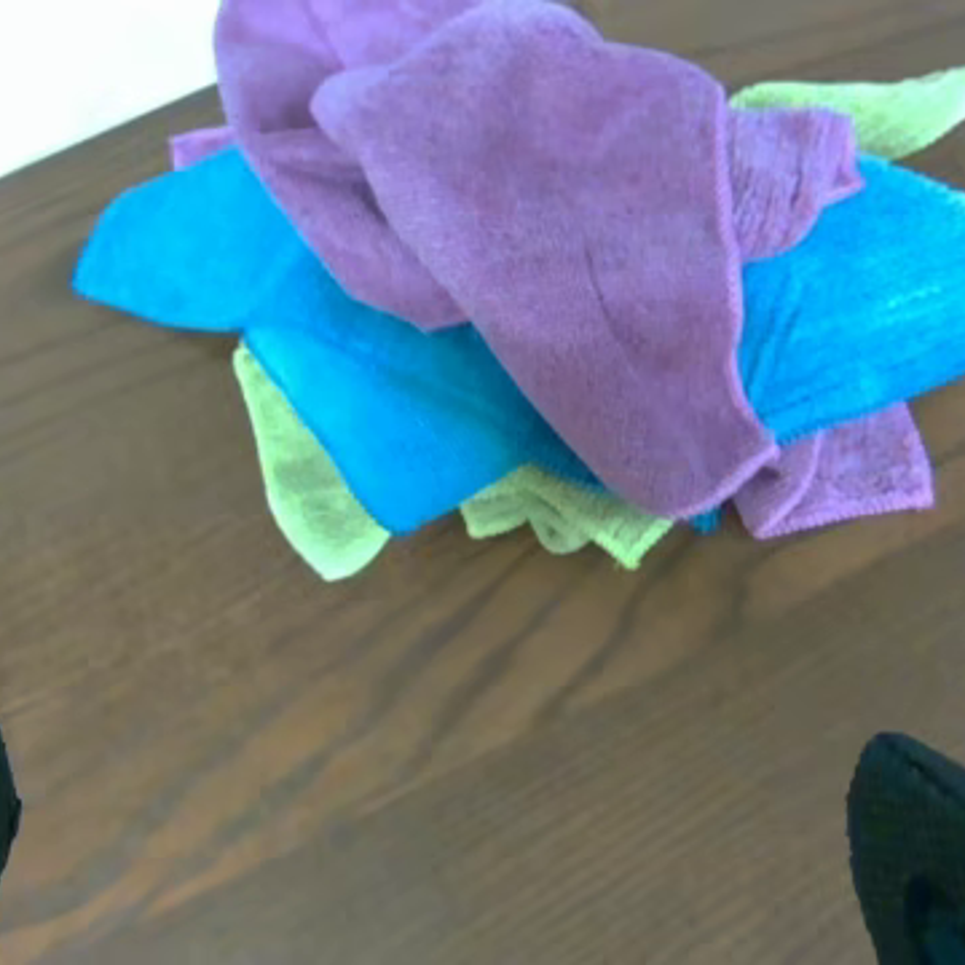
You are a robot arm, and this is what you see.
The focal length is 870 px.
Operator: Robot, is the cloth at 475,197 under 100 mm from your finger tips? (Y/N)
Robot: N
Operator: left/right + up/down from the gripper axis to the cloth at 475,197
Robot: right 14 mm, up 40 mm
